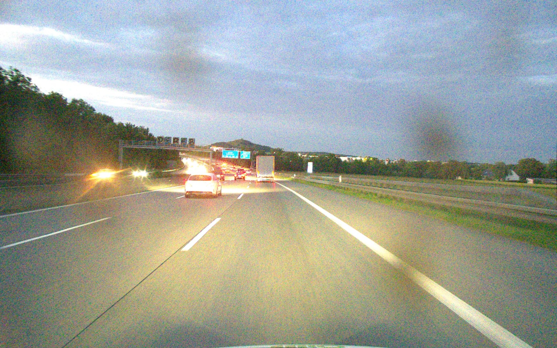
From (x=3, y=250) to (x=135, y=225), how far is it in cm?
432

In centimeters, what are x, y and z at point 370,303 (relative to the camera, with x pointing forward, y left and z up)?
(552, -103, -149)

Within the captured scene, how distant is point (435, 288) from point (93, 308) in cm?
430

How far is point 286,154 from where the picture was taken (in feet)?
222

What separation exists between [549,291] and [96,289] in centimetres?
590

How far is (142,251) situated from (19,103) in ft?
251

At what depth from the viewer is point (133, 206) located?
19.9 m

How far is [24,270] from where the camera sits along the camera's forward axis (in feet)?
23.7

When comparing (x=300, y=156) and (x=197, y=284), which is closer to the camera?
(x=197, y=284)

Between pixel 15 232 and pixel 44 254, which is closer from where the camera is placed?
pixel 44 254

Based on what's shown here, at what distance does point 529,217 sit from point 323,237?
512 cm

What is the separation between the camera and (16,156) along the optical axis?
222 ft

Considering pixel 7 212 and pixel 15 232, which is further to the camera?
pixel 7 212

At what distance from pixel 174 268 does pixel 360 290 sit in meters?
3.00

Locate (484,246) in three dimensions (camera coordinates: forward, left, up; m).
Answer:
(9.95, -4.29, -1.52)

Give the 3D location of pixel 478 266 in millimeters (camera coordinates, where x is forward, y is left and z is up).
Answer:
(7742, -3235, -1509)

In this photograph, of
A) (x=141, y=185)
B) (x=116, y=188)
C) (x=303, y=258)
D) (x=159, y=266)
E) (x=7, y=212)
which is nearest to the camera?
(x=159, y=266)

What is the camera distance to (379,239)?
427 inches

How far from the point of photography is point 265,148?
2667 inches

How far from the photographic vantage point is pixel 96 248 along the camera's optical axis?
9249 mm

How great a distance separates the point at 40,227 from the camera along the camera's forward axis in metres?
12.6

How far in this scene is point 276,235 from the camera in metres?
11.3

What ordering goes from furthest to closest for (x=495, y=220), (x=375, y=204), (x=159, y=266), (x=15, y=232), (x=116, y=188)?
1. (x=116, y=188)
2. (x=375, y=204)
3. (x=495, y=220)
4. (x=15, y=232)
5. (x=159, y=266)
